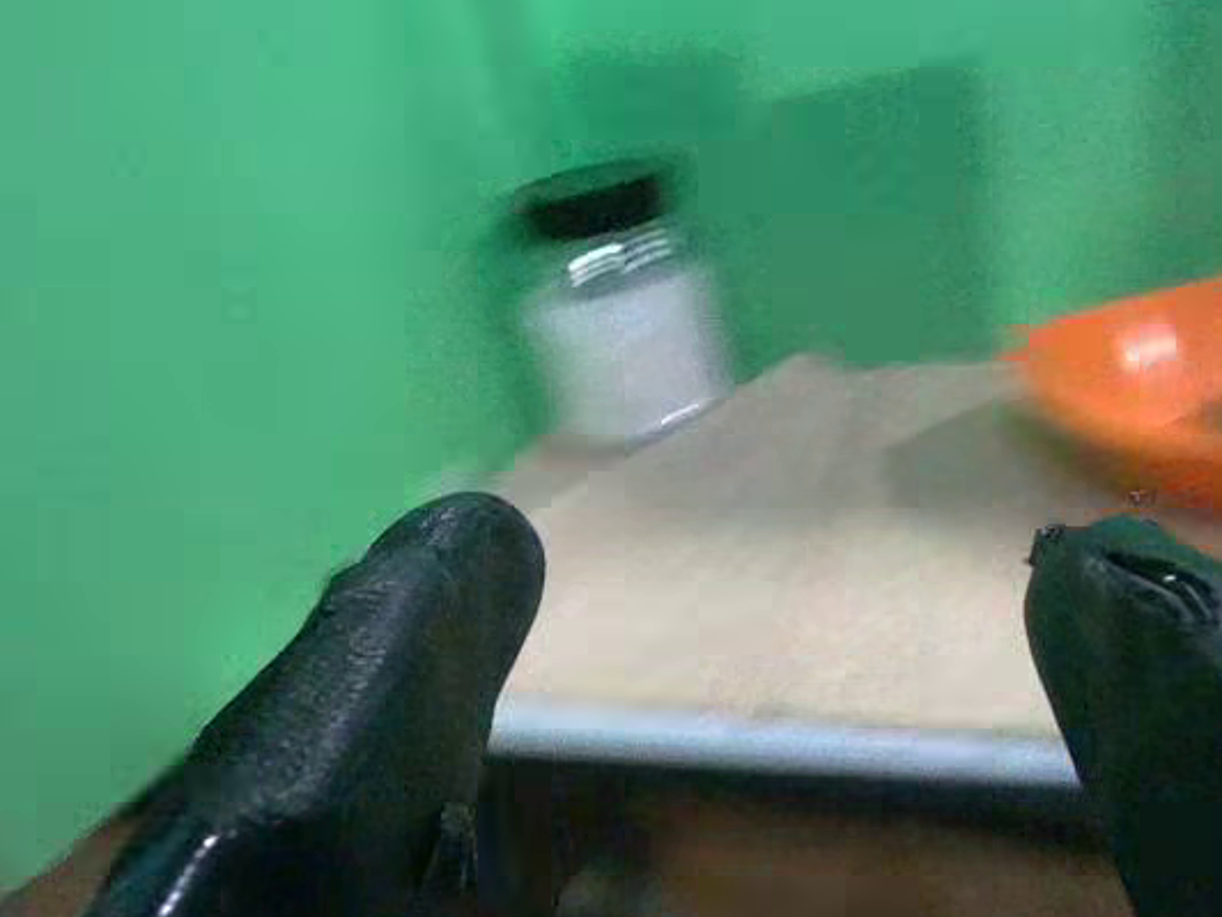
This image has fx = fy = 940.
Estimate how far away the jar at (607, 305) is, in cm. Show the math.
True span ≈ 11.4 cm
Endpoints: (524, 322), (711, 285)
Apparent span = √((711 − 524)² + (322 − 285)²) = 191 px
Depth = focal length × true span / apparent span = 940 × 11.4 / 191 = 56.1 cm
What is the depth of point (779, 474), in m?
0.490
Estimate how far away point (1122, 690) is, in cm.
8.1
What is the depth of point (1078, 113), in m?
0.491
